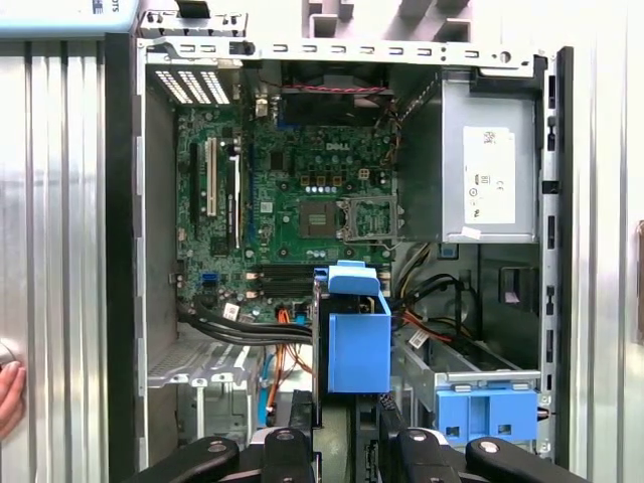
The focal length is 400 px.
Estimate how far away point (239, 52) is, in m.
0.29
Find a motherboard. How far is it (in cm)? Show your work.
Position in the image: (278, 201)
Endpoints: (177, 211), (396, 211)
Size in pixels = 396 − 177 = 219 px
Actual size ≈ 24.4 cm
Depth = focal length × actual size ÷ size in pixels = 400 × 24.4 ÷ 219 = 44.6 cm
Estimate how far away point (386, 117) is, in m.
0.46
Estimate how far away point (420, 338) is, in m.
0.42
